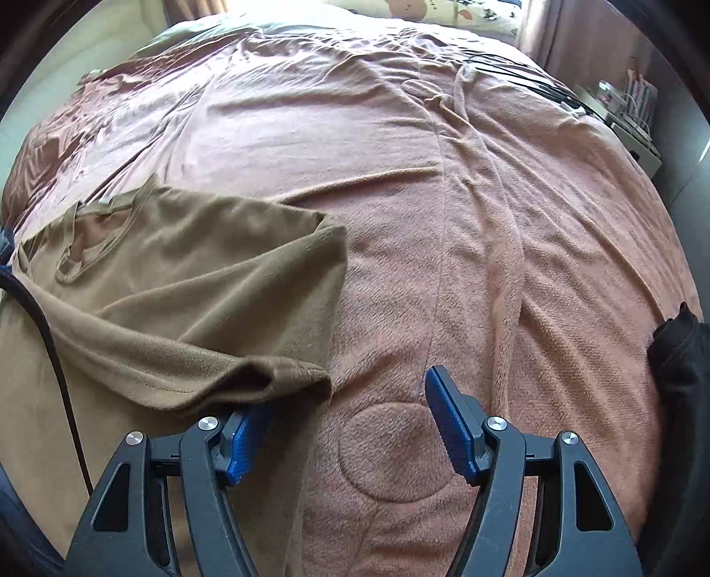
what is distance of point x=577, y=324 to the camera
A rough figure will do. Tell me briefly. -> The distance from the camera to point x=577, y=324 is 13 cm.
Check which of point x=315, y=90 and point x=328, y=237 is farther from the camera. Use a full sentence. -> In terms of distance to the camera, between point x=315, y=90 and point x=328, y=237 the larger belongs to point x=315, y=90.
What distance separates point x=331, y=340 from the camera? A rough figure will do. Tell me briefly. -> The depth of point x=331, y=340 is 13 cm.
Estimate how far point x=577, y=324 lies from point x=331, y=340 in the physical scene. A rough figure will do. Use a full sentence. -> The direct distance between point x=331, y=340 and point x=577, y=324 works out to 15 cm.
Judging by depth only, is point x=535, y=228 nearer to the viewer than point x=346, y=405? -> No.
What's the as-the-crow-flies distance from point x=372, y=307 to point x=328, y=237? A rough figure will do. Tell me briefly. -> As the crow flies, point x=372, y=307 to point x=328, y=237 is 4 cm.
